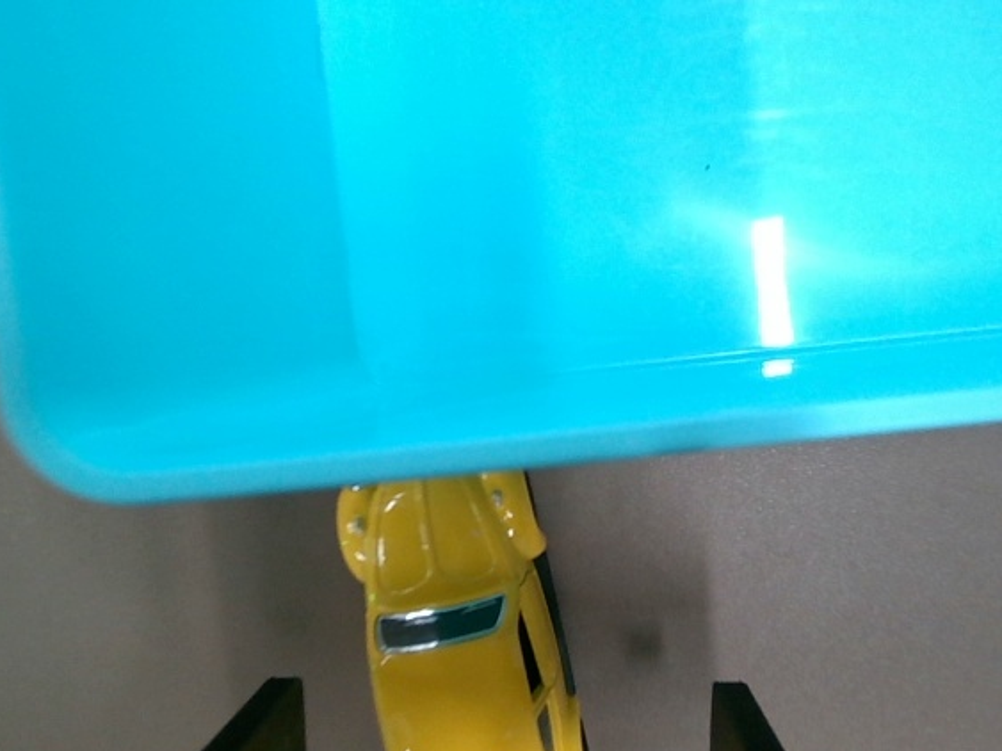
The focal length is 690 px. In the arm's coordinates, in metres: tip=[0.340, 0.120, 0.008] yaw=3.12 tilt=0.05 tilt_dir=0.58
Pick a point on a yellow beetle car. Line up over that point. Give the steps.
Yellow beetle car: pixel (470, 686)
Going straight down, the gripper lands at: (510, 695)
Error right in the picture: about -0.005 m
Error up in the picture: about 0.013 m
Picture right, in the arm's axes = (cos(yaw), sin(yaw)) = (cos(3.12), sin(3.12)) = (-1.000, 0.022)
Picture up, in the arm's axes = (-sin(yaw), cos(yaw)) = (-0.022, -1.000)
Move = error right * picture right + error up * picture up = -0.005 * (-1.000, 0.022) + 0.013 * (-0.022, -1.000) = (0.005, -0.013) m
New position = tip + move = (0.340, 0.120) + (0.005, -0.013) = (0.345, 0.107) m
Distance to move = sqrt(0.005^2 + (-0.013)^2) = 0.014 m
Lined up before moving (within 0.02 m)? 0.014 < 0.02, so yes
